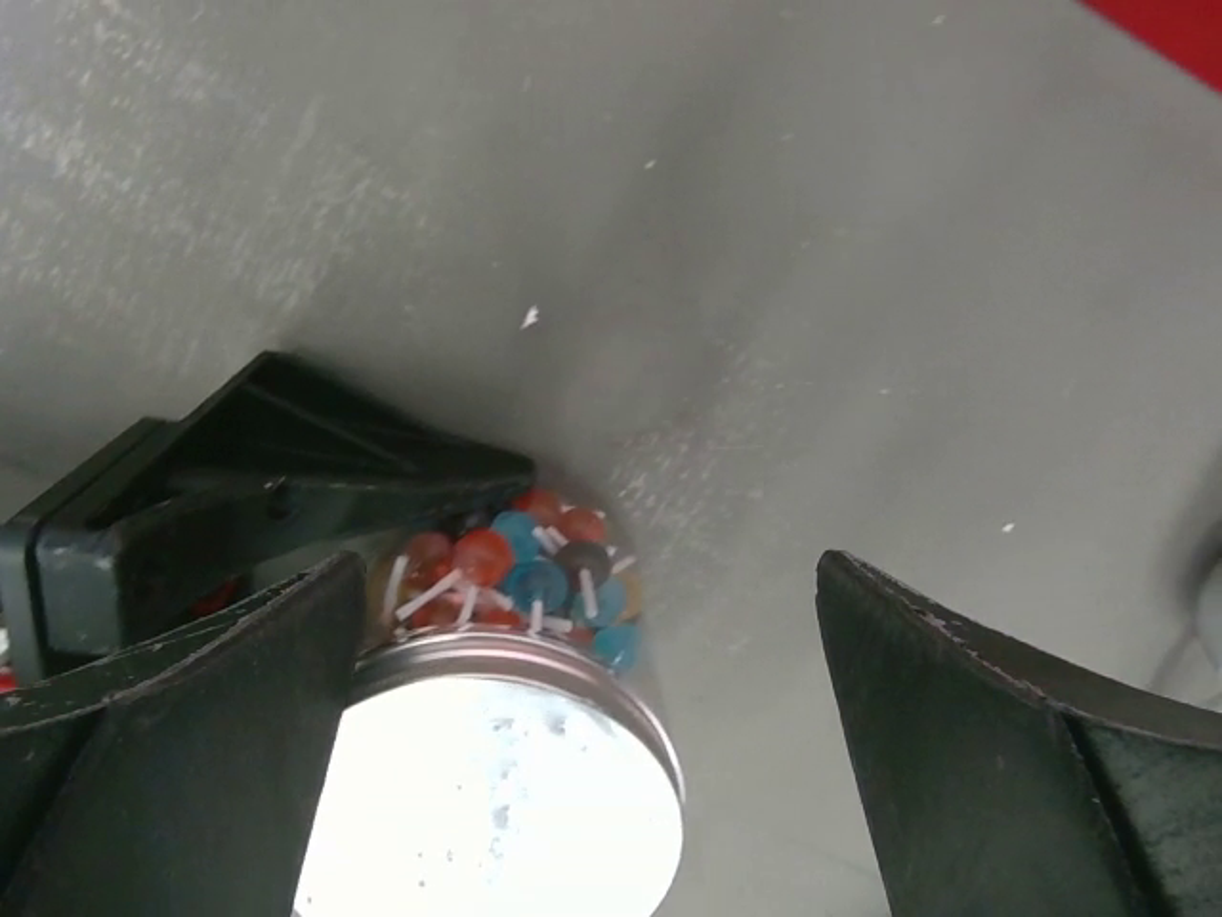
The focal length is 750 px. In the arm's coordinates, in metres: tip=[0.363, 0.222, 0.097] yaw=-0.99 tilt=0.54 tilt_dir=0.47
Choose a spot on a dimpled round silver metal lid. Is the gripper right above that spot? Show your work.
Dimpled round silver metal lid: at (485, 793)
Where the gripper would land: (577, 443)
Gap right in the image ≈ -0.021 m
Gap up in the image ≈ -0.040 m
Image right, in the arm's axes = (cos(yaw), sin(yaw)) = (cos(-0.99), sin(-0.99)) = (0.549, -0.836)
Image up, in the arm's axes = (-sin(yaw), cos(yaw)) = (0.836, 0.549)
Move = gap right × image right + gap up × image up = -0.021 × (0.549, -0.836) + (-0.040) × (0.836, 0.549) = (-0.045, -0.004) m
New position = tip + move = (0.363, 0.222) + (-0.045, -0.004) = (0.318, 0.218) m
Length of the move = √((-0.045)² + (-0.004)²) = 0.045 m
Lined up (within 0.02 m)? 0.045 ≥ 0.02, so no
